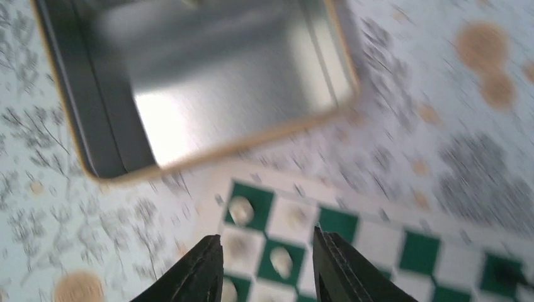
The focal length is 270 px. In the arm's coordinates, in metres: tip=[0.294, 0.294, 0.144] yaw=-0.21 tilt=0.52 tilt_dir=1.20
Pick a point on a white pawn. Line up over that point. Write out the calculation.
White pawn: pixel (242, 211)
Spot straight below the gripper: (261, 205)
Gap right in the picture ~ -0.016 m
Gap up in the picture ~ -0.002 m
Picture right, in the arm's axes = (cos(yaw), sin(yaw)) = (cos(-0.21), sin(-0.21)) = (0.978, -0.208)
Picture up, in the arm's axes = (-sin(yaw), cos(yaw)) = (0.208, 0.978)
Move = gap right * picture right + gap up * picture up = -0.016 * (0.978, -0.208) + (-0.002) * (0.208, 0.978) = (-0.016, 0.001) m
New position = tip + move = (0.294, 0.294) + (-0.016, 0.001) = (0.278, 0.295) m
Length of the move = sqrt((-0.016)**2 + 0.001**2) = 0.016 m
Lined up before moving (within 0.02 m)? 0.016 < 0.02, so yes
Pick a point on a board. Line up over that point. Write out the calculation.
Board: pixel (436, 254)
Spot straight below the gripper: (261, 205)
Gap right in the picture ~ 0.148 m
Gap up in the picture ~ -0.043 m
Picture right, in the arm's axes = (cos(yaw), sin(yaw)) = (cos(-0.21), sin(-0.21)) = (0.978, -0.208)
Picture up, in the arm's axes = (-sin(yaw), cos(yaw)) = (0.208, 0.978)
Move = gap right * picture right + gap up * picture up = 0.148 * (0.978, -0.208) + (-0.043) * (0.208, 0.978) = (0.136, -0.073) m
New position = tip + move = (0.294, 0.294) + (0.136, -0.073) = (0.430, 0.221) m
Length of the move = sqrt(0.136**2 + (-0.073)**2) = 0.154 m
Lined up before moving (within 0.02 m)? 0.154 >= 0.02, so no
